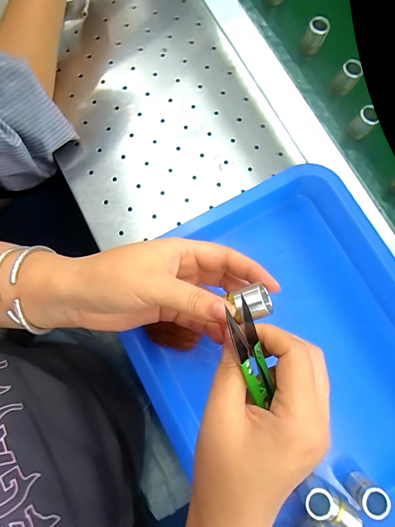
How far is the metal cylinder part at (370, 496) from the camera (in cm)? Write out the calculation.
Opposite edges: (349, 473), (387, 516)
True size: about 5.0 cm
Size in pixels = sqrt((387 - 349)^2 + (516 - 473)^2) = 57 px
Focal length: about 310 px
Depth = focal length * true size / size in pixels = 310 * 5.0 / 57 = 27.2 cm
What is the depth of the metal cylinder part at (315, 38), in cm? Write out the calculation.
Opposite edges: (324, 16), (306, 55)
True size: about 5.0 cm
Size in pixels = sqrt((324 - 306)^2 + (55 - 16)^2) = 43 px
Depth = focal length * true size / size in pixels = 310 * 5.0 / 43 = 36.0 cm
